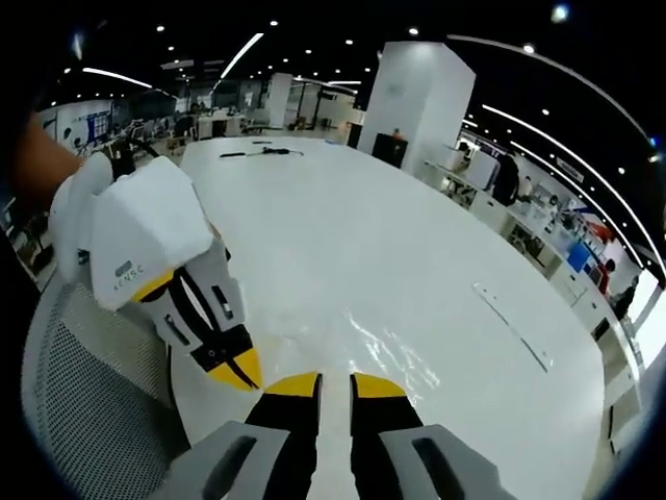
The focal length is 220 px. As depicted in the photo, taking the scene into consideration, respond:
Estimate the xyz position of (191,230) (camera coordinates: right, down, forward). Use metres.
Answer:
(-0.067, -0.017, 0.088)

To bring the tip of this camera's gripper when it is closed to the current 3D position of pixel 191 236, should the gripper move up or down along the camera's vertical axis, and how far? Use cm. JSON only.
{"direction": "up", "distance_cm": 6.9}

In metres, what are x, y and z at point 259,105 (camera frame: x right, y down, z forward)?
(-2.002, -4.333, 4.547)

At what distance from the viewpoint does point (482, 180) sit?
1.843 m

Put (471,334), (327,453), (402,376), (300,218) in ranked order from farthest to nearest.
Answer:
(300,218) → (471,334) → (402,376) → (327,453)

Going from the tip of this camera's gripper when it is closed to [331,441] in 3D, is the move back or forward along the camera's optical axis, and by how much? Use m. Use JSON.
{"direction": "forward", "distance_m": 0.047}

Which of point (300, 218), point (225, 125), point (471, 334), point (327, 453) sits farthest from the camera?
point (225, 125)

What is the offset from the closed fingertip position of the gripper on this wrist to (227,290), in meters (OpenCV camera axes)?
(-0.086, -0.038, 0.013)

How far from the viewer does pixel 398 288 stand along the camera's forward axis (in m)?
0.382

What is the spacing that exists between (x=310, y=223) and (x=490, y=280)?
0.495m

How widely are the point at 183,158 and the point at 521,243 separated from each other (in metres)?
4.825

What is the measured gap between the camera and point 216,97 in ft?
12.882

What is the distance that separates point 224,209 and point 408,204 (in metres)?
0.605

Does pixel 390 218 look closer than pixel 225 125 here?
Yes

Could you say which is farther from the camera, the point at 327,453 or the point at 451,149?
the point at 451,149

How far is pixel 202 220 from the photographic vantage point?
0.098 meters

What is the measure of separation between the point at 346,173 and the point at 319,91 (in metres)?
5.856

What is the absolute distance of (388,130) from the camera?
7.688 ft

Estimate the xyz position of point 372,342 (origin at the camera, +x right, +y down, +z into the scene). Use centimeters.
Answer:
(5.2, 10.4, 28.5)

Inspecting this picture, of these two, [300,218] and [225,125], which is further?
[225,125]

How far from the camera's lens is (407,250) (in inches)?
19.34

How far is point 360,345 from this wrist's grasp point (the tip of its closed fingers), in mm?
159

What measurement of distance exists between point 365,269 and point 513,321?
1.263 ft

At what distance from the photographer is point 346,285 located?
35.8cm

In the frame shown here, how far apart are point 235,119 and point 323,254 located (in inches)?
203.44

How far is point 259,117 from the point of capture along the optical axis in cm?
439.2

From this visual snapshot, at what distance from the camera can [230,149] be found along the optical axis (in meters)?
0.916
